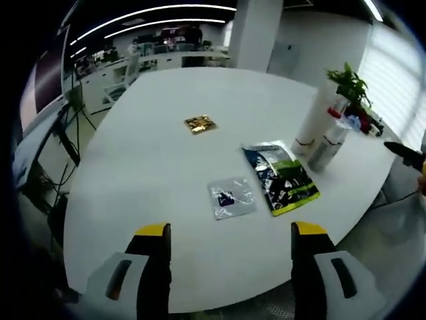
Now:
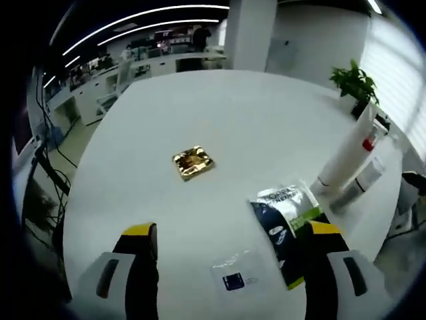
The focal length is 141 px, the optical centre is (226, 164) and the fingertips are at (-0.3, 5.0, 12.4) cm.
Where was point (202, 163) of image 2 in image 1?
[208, 125]
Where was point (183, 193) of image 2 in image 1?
[192, 141]
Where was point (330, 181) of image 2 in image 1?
[304, 141]
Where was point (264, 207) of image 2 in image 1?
[252, 152]
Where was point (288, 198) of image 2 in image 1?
[271, 150]
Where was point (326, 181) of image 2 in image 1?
[301, 141]
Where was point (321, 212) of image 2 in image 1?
[299, 164]
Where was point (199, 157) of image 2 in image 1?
[205, 121]
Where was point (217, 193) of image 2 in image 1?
[218, 142]
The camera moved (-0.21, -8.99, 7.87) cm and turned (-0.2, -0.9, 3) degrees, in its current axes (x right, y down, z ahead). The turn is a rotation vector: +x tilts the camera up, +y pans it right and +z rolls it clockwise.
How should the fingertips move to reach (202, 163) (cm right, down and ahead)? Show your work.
Same point in image 1: (208, 125)
Lens distortion: small
Without the rotation = (208, 125) rotated by (0.2, 0.9, -3) degrees = (208, 125)
Shift in y = 125 - 163 = -38 px
Pixels from centre = 125 - 164 = -39 px
Depth = (focal length * move down - pixels from centre * move ahead) / shift = (141 * (-8.99) - (-39) * 7.87) / (-38) = (-1267.59 - (-306.93)) / (-38) = -960.66 / (-38) = 25.3 cm
Right of the camera = (x - centre x) * depth / focal length = (202 - 226) * 25.3 / 141 = -4.3 cm
Down from the camera = (y - centre y) * depth / focal length = (163 - 164) * 25.3 / 141 = -0.2 cm
Offset = (right, down, depth) - fingertips = (-4.3, -0.2, 25.3) - (-0.3, 5.0, 12.4) = (-4.0, -5.2, 12.9) cm
Would closing now pinch that exact spot? no
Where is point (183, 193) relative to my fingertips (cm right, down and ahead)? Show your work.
Same point in image 1: (192, 141)
Lens distortion: small
Without the rotation = (192, 141) rotated by (0.2, 0.9, -3) degrees = (193, 142)
Shift in y = 142 - 193 = -51 px
Pixels from centre = 142 - 164 = -22 px
Depth = (focal length * move down - pixels from centre * move ahead) / shift = (141 * (-8.99) - (-22) * 7.87) / (-51) = (-1267.59 - (-173.14)) / (-51) = -1094.45 / (-51) = 21.5 cm
Right of the camera ~ -7.0 cm
Down from the camera ~ 4.6 cm
Offset = (right, down, depth) - fingertips = (-7.0, 4.6, 21.5) - (-0.3, 5.0, 12.4) = (-6.7, -0.4, 9.1) cm
Would closing now pinch that exact spot? no
